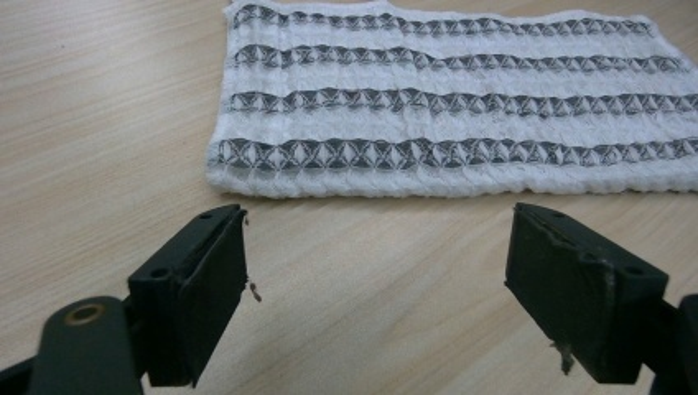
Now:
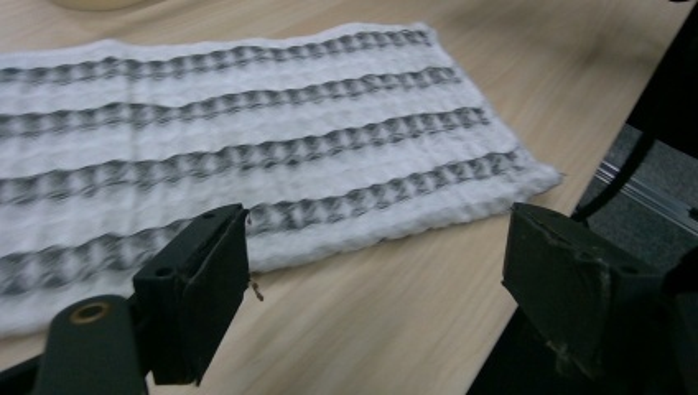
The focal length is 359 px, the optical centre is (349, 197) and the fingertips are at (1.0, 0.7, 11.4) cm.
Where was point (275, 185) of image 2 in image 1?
[534, 130]
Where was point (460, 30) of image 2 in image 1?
[679, 25]
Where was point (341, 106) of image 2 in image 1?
[578, 77]
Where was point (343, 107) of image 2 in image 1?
[580, 79]
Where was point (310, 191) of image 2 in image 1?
[563, 140]
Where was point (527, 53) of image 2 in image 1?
out of view
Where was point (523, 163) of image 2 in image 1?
out of view
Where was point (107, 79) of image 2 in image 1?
[386, 30]
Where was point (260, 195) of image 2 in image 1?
[523, 135]
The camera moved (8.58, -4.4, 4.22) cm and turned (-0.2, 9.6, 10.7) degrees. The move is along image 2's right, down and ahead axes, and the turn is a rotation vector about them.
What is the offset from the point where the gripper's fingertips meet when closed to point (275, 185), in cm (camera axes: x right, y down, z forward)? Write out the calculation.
In image 1: (534, 130)
Lens distortion: small
Corrected for the turn = (534, 130) rotated by (0.2, -9.6, -10.7) degrees = (449, 107)
Parallax in x = 449 − 275 = 174 px
Pixels from centre = 449 − 349 = 100 px
Depth = (focal length × move right − pixels from centre × move ahead) / parallax = (359 × 8.58 − 100 × 4.22) / 174 = (3080.22 − 422) / 174 = 2658.22 / 174 = 15.3 cm
Right of the camera = (x − centre x) × depth / focal length = (275 − 349) × 15.3 / 359 = -3.2 cm
Down from the camera = (y − centre y) × depth / focal length = (185 − 197) × 15.3 / 359 = -0.5 cm
From the fingertips = (right, down, depth) − fingertips = (-3.2, -0.5, 15.3) − (1.0, 0.7, 11.4) = (-4.2, -1.2, 3.9) cm
Between the fingers? no
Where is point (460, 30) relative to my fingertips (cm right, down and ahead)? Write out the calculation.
In image 1: (679, 25)
Lens distortion: small
Corrected for the turn = (679, 25) rotated by (0.2, -9.6, -10.7) degrees = (551, -3)
Parallax in x = 551 − 460 = 91 px
Pixels from centre = 551 − 349 = 202 px
Depth = (focal length × move right − pixels from centre × move ahead) / parallax = (359 × 8.58 − 202 × 4.22) / 91 = (3080.22 − 852.44) / 91 = 2227.78 / 91 = 24.5 cm
Right of the camera = (x − centre x) × depth / focal length = (460 − 349) × 24.5 / 359 = 7.6 cm
Down from the camera = (y − centre y) × depth / focal length = (30 − 197) × 24.5 / 359 = -11.4 cm
From the fingertips = (right, down, depth) − fingertips = (7.6, -11.4, 24.5) − (1.0, 0.7, 11.4) = (6.6, -12.1, 13.1) cm
Between the fingers? no
